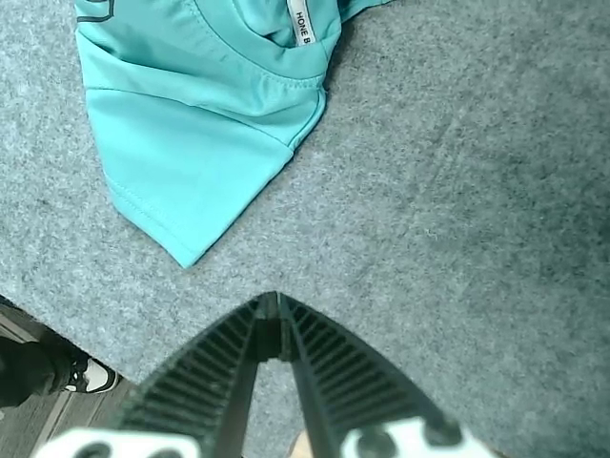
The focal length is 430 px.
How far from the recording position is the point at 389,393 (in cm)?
8.8

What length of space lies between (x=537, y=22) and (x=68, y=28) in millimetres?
293

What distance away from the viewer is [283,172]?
10.53 inches

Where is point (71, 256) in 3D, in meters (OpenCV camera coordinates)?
(-0.162, 0.018, 0.301)

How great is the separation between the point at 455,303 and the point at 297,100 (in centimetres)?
14.9

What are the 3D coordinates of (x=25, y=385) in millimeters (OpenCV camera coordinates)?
(-618, 346, 954)

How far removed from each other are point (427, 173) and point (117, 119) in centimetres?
19.3

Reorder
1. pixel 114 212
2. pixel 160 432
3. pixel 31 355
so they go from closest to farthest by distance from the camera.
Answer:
pixel 160 432
pixel 114 212
pixel 31 355

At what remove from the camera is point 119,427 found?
7.9cm

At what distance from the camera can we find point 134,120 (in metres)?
0.270

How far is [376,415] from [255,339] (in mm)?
45

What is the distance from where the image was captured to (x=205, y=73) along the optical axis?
256 mm

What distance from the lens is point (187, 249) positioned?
278 millimetres

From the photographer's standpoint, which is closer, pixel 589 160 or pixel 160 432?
pixel 160 432

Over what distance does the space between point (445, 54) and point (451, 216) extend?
91mm

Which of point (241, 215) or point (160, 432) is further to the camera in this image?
point (241, 215)

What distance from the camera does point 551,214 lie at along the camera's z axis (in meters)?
0.240

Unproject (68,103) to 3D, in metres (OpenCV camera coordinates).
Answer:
(-0.161, -0.086, 0.295)

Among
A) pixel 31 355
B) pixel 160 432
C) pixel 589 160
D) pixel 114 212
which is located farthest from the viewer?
pixel 31 355

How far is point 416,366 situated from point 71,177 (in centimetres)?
25.8

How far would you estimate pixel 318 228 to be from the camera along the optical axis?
26.5 centimetres

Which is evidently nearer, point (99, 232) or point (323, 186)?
point (323, 186)

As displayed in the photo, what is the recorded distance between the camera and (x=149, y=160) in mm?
274
